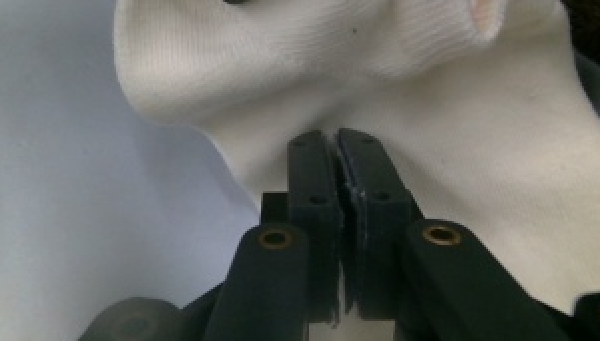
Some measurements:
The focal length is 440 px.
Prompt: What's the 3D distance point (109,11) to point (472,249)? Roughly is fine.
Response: Approximately 16 centimeters

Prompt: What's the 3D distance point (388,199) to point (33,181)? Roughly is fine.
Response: Approximately 12 centimeters

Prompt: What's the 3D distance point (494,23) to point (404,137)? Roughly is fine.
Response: Approximately 3 centimeters

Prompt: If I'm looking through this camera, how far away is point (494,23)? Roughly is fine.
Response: Approximately 7 centimeters

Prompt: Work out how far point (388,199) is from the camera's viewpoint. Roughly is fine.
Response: Approximately 7 centimeters

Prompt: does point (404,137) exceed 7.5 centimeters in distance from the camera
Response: Yes

